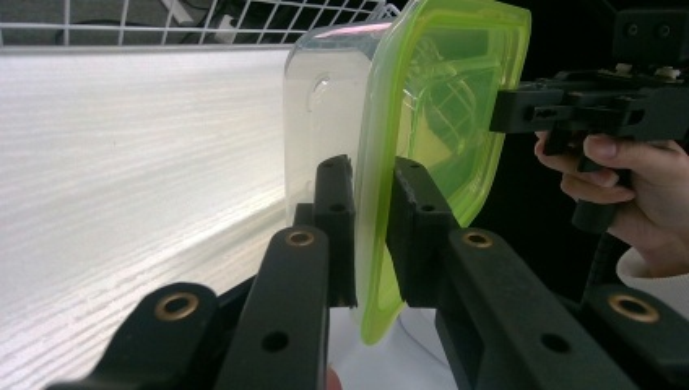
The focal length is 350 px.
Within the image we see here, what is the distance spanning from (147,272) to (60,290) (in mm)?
61

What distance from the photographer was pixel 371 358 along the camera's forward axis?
16.03 inches

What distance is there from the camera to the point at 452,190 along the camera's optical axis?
217 mm

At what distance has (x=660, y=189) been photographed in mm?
230

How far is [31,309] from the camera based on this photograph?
0.849 feet

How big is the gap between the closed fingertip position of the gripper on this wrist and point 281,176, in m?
0.371

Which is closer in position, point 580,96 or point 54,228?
point 580,96

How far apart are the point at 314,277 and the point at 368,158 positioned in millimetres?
46

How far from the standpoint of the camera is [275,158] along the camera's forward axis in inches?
18.75

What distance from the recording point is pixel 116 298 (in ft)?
0.956

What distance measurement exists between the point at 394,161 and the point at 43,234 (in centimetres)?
32.4

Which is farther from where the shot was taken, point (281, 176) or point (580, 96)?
point (281, 176)

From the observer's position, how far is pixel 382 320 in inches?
4.89

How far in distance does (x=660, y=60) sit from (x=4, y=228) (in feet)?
1.587

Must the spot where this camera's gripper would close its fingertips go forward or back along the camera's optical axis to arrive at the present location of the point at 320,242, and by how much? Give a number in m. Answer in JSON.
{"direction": "back", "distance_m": 0.035}

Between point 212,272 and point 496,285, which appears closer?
point 496,285

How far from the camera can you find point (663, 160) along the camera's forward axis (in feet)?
0.705

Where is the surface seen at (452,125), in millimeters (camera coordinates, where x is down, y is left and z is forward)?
(-40, -62, 203)

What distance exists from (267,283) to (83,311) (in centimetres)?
29.6

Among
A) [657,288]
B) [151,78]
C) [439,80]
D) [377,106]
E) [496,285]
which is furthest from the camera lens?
[151,78]

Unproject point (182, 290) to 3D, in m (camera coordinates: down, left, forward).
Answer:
(0.017, 0.028, 0.061)

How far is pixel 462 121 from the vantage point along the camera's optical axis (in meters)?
0.205

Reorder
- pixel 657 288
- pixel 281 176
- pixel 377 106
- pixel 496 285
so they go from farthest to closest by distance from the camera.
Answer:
pixel 281 176, pixel 657 288, pixel 377 106, pixel 496 285

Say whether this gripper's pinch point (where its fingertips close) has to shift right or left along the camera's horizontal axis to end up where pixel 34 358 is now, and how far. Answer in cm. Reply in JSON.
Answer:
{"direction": "left", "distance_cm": 22.2}

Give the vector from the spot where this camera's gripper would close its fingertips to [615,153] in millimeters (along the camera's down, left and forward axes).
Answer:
(-21, -158, 103)

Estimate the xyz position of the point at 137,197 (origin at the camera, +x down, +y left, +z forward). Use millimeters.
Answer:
(2, 205, 347)
